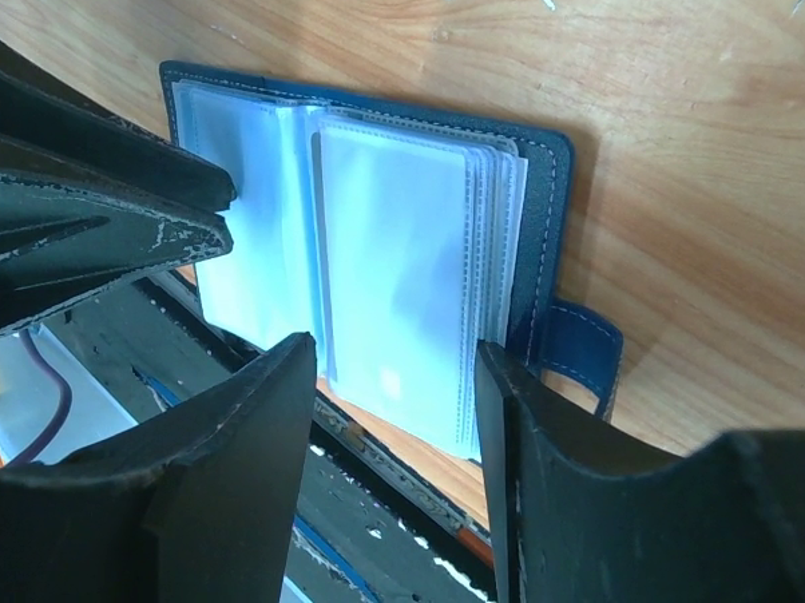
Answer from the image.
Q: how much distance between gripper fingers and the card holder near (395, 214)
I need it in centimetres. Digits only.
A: 3.5
